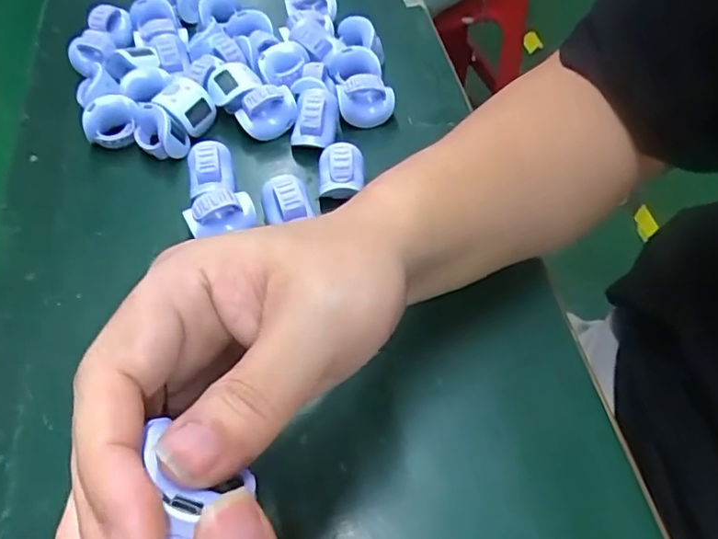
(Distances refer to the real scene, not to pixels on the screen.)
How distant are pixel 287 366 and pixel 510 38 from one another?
3.682 feet

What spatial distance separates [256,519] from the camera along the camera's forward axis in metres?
0.14

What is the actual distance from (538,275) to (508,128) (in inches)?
3.36

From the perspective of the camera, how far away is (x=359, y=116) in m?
0.41

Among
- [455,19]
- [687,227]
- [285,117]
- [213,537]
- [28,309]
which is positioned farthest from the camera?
[455,19]

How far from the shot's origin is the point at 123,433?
0.473 feet

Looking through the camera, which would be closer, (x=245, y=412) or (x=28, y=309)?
(x=245, y=412)

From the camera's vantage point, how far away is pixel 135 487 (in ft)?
0.45

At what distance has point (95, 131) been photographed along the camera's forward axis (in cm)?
38.9

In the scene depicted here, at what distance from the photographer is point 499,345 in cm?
32.6

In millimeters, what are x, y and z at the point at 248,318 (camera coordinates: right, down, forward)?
(-35, 16, 182)

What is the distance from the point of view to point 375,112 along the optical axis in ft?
1.37

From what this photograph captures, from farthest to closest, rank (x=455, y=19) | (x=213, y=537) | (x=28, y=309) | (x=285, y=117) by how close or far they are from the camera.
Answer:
(x=455, y=19)
(x=285, y=117)
(x=28, y=309)
(x=213, y=537)

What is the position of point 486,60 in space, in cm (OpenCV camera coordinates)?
(24.6, -40.5, 115.2)

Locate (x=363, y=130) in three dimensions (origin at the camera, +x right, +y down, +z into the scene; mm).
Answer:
(3, -100, 419)

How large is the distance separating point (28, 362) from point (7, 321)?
34 millimetres

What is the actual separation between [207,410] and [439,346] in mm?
178

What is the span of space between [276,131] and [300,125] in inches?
0.90

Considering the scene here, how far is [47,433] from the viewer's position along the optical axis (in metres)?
0.29

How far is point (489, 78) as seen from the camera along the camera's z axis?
1.19 metres

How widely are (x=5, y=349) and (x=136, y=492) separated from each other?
228 millimetres

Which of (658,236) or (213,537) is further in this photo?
(658,236)

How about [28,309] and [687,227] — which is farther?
[687,227]
